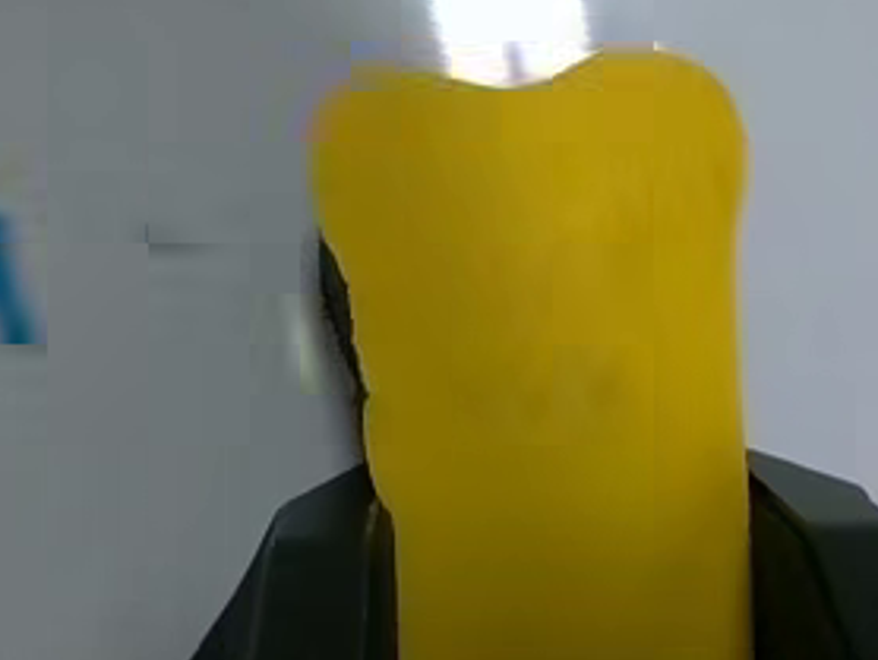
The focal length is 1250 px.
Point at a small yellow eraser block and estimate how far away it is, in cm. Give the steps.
Position in the image: (532, 238)
Endpoints: (396, 534), (746, 515)
Span in the image = sqrt((746 - 396)^2 + (534 - 515)^2) = 351 px
Actual span: about 2.4 cm
Distance = focal length * actual span / span in the image = 1250 * 2.4 / 351 = 8.5 cm
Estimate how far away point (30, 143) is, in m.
0.118
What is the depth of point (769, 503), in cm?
8.6
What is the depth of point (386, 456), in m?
0.086
